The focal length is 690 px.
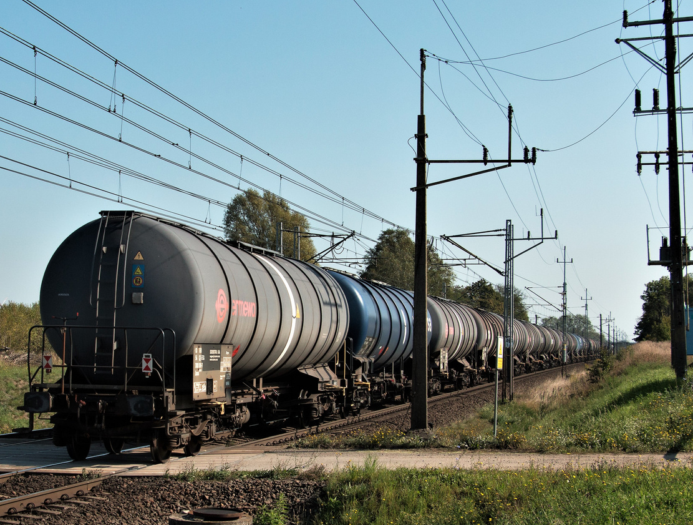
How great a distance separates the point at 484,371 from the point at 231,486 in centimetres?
2922

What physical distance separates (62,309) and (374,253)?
66.1 meters

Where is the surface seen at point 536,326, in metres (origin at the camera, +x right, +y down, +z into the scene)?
(13.46, 4.53, 48.97)

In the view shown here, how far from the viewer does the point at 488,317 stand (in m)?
35.8

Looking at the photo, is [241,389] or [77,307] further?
[241,389]

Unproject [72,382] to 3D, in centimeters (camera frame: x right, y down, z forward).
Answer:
(-447, 197, 1136)

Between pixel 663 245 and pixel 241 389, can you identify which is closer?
pixel 241 389

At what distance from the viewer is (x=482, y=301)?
7779 cm

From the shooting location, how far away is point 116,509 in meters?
8.08

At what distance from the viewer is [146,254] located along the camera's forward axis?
11.0 meters

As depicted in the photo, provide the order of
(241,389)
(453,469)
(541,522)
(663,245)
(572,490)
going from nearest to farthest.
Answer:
(541,522) → (572,490) → (453,469) → (241,389) → (663,245)

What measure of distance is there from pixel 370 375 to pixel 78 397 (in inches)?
417

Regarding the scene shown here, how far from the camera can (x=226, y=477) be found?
9.79 meters

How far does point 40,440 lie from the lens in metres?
14.2

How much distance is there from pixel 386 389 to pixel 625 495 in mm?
15343

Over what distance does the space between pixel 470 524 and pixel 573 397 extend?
19.0 m

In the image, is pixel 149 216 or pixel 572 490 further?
pixel 149 216

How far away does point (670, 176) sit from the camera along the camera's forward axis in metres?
21.8

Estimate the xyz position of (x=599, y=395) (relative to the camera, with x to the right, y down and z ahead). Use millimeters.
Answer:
(8945, 4710, 24385)

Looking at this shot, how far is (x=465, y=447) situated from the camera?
40.7 feet

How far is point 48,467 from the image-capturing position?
418 inches

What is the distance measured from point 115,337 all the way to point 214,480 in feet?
9.56

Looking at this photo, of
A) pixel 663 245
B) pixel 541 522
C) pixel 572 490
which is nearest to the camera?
pixel 541 522
